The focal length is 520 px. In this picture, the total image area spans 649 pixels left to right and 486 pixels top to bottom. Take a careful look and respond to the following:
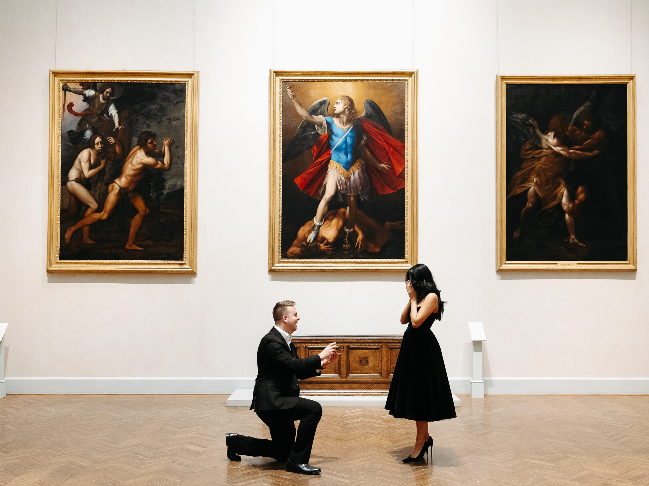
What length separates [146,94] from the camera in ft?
29.5

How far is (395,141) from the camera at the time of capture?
8.89 m

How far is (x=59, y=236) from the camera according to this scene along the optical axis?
8.89m

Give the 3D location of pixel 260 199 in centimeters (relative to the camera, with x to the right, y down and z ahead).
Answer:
(-110, -75, 893)

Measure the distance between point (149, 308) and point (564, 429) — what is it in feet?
21.7

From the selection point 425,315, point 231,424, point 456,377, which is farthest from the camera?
point 456,377

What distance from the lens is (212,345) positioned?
28.9 ft

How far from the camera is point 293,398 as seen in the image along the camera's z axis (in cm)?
506

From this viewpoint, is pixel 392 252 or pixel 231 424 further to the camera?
pixel 392 252

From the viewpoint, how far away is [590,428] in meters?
6.67

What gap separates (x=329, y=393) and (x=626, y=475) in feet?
14.0

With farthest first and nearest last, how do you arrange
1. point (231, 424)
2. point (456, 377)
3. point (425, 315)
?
point (456, 377) → point (231, 424) → point (425, 315)

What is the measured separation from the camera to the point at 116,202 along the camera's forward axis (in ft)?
29.2

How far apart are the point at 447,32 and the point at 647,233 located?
4.90 metres

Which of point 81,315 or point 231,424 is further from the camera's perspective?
point 81,315

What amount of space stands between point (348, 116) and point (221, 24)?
2721mm

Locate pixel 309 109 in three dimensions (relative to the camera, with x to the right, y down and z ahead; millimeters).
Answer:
(-261, -2304, 8943)

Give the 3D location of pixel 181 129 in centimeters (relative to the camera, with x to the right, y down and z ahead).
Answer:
(-247, -195, 897)

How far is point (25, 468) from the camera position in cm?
522

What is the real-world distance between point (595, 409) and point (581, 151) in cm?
426

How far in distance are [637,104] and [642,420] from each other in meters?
5.28

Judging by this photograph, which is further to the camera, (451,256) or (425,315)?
(451,256)

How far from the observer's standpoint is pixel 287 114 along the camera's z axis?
8950 mm
